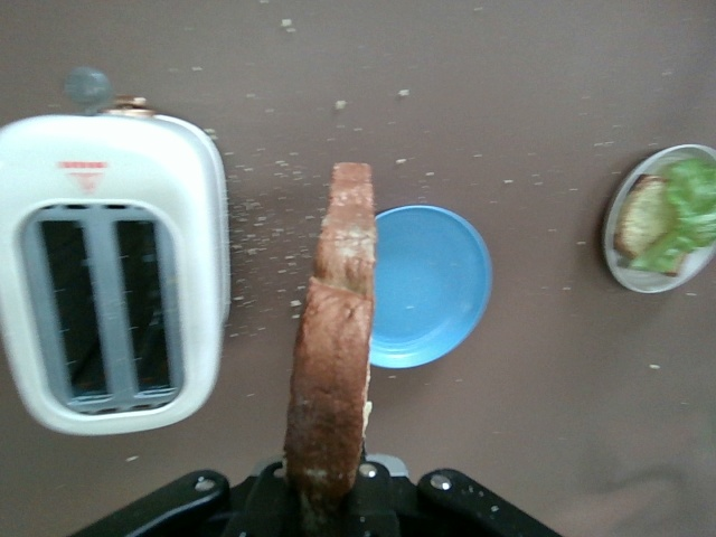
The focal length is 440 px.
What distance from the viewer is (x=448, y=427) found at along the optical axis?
0.606 m

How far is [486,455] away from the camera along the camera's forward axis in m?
0.644

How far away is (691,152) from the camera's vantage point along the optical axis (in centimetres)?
55.0

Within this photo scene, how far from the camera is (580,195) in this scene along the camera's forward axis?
54.0 centimetres

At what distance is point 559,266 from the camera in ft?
1.862

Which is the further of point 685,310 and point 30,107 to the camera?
point 685,310

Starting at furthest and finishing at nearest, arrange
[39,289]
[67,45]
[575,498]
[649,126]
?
[575,498] → [649,126] → [67,45] → [39,289]

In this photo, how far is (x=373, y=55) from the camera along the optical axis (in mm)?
425

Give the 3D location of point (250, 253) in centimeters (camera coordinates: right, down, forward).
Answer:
(-11.7, -2.1, 45.6)

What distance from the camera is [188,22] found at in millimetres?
377

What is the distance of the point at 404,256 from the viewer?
0.497 m

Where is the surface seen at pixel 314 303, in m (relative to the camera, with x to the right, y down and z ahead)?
(-0.010, 0.007, 0.095)

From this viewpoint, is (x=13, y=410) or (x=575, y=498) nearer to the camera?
(x=13, y=410)

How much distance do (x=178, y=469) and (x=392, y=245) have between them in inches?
14.52

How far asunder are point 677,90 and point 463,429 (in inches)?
20.29

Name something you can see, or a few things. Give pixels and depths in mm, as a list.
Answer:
- leaf (691, 212): 553 mm
- toast (642, 218): 545 mm

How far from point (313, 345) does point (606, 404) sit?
2.398 ft

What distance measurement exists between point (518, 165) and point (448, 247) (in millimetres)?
128
